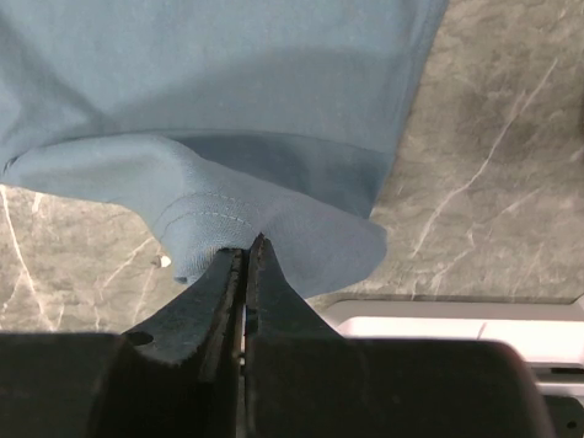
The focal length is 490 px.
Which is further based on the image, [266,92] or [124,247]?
[124,247]

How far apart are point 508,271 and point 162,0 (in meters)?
0.252

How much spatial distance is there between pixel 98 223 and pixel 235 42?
0.132 m

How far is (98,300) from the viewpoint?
30.0 cm

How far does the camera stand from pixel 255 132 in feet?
0.869

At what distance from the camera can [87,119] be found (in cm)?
25.8

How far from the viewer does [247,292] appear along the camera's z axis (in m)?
0.102

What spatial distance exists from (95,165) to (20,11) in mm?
90

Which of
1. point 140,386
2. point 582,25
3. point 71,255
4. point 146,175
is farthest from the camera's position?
point 71,255

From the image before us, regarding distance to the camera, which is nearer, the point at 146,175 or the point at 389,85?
the point at 146,175

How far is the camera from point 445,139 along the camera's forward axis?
0.890 feet

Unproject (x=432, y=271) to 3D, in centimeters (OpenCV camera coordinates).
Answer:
(8.5, 3.1, 30.0)

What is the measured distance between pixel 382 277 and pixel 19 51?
0.243 metres

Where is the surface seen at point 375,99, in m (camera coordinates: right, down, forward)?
(0.045, -0.065, 0.261)

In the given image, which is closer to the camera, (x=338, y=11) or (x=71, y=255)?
(x=338, y=11)

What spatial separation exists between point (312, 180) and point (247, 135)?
0.044m

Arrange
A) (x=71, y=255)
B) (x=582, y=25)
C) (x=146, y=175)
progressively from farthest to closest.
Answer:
(x=71, y=255), (x=582, y=25), (x=146, y=175)

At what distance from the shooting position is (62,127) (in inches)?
10.18

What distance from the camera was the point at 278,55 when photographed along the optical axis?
0.823 ft

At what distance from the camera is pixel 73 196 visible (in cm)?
27.4

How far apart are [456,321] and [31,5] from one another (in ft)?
0.959

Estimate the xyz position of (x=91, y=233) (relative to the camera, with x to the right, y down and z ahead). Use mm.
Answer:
(-120, 9, 284)

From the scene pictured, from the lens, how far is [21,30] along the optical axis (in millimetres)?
241
